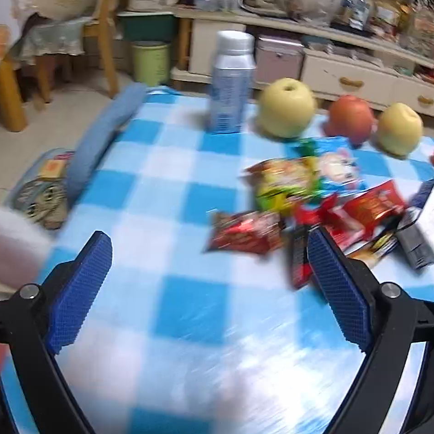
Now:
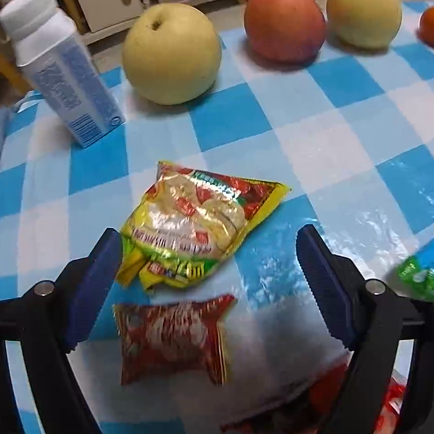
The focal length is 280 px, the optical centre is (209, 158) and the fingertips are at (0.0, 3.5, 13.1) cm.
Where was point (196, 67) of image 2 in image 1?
[299, 120]
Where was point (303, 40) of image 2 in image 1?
[356, 133]
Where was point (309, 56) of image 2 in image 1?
[356, 144]
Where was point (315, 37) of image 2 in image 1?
[363, 134]
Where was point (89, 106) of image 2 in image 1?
[235, 111]
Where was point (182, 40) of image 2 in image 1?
[299, 104]
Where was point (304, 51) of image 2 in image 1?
[355, 139]
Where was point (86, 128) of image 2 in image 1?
[224, 122]
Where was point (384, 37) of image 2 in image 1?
[405, 149]
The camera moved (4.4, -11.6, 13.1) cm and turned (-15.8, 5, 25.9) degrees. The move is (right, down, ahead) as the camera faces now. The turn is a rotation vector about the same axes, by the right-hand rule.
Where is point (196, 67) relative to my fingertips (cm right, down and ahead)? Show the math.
Same point in image 1: (299, 120)
Lens distortion: small
Without the rotation = (299, 120) rotated by (15.8, -5, -25.9) degrees = (235, 6)
Parallax in y = 6 - 67 = -61 px
Pixels from centre = 6 - 158 = -152 px
Depth = (focal length * move down - pixels from centre * move ahead) / parallax = (280 * (-11.6) - (-152) * 13.1) / (-61) = (-3248 - (-1991.2)) / (-61) = -1256.8 / (-61) = 20.6 cm
Right of the camera ≈ -1.0 cm
Down from the camera ≈ -7.0 cm
From the fingertips = (right, down, depth) - fingertips = (-1.0, -7.0, 20.6) - (0.0, 3.5, 13.1) = (-1.0, -10.5, 7.5) cm
Between the fingers? no
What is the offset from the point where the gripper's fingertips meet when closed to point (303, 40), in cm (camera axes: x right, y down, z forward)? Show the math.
Same point in image 1: (356, 133)
Lens distortion: too large to triangulate
Depth ≈ 20.5 cm
Right of the camera ≈ 7.7 cm
Down from the camera ≈ -9.6 cm
From the fingertips = (right, down, depth) - fingertips = (7.7, -9.6, 20.5) - (0.0, 3.5, 13.1) = (7.7, -13.1, 7.4) cm
Between the fingers? no
